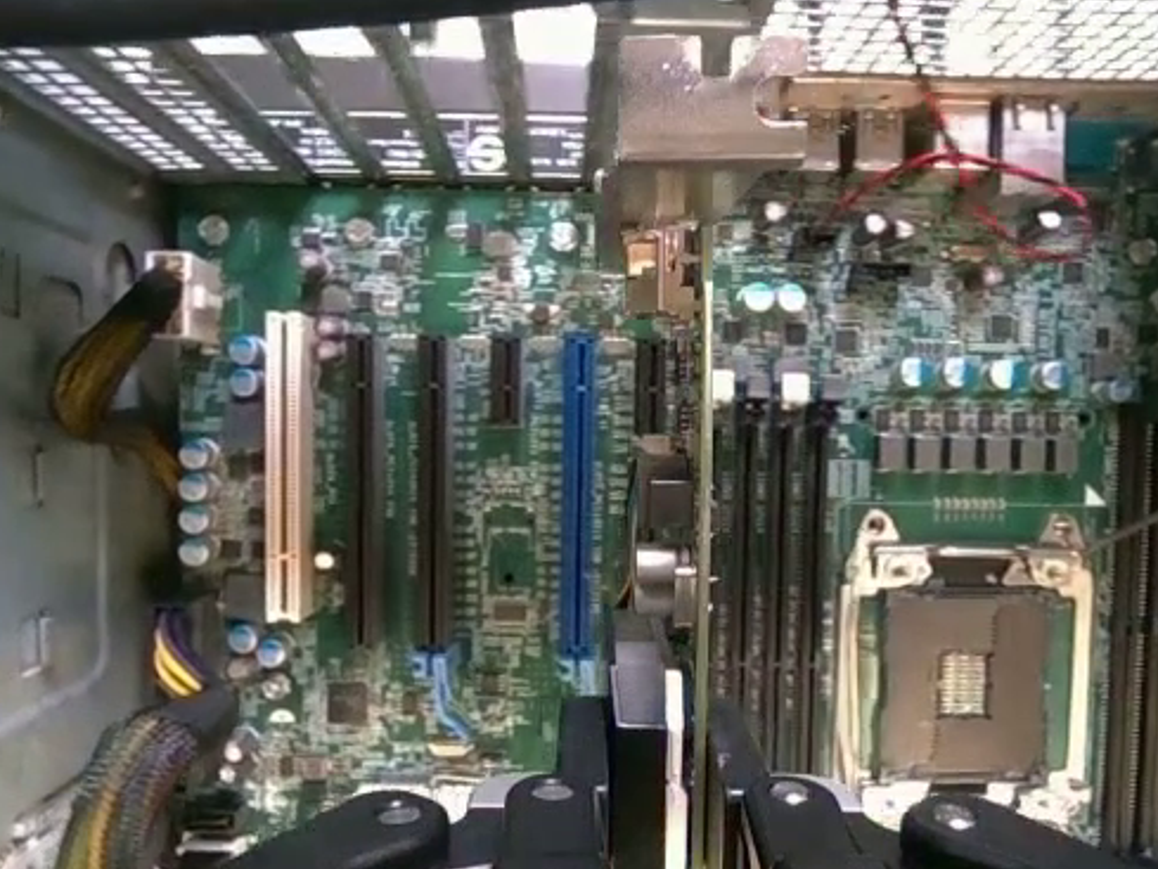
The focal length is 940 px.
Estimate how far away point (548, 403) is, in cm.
27.0
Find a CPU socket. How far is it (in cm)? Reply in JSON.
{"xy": [965, 673], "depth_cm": 27.6}
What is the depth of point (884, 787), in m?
0.27
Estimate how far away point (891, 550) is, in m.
0.27
